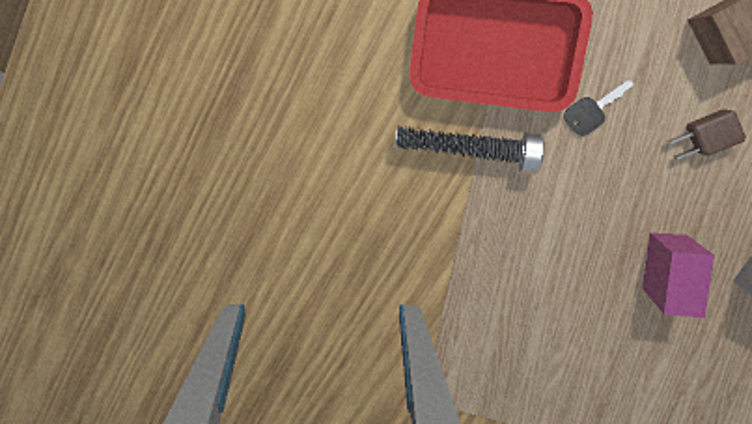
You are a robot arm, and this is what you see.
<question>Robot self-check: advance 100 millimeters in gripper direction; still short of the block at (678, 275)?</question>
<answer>yes</answer>
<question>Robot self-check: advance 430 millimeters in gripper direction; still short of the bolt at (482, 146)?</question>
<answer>no</answer>
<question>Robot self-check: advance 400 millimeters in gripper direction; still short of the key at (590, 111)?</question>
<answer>no</answer>
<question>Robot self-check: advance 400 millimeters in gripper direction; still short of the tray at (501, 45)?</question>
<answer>no</answer>
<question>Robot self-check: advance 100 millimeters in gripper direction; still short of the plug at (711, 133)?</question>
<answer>yes</answer>
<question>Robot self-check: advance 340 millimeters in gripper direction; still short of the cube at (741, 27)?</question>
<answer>no</answer>
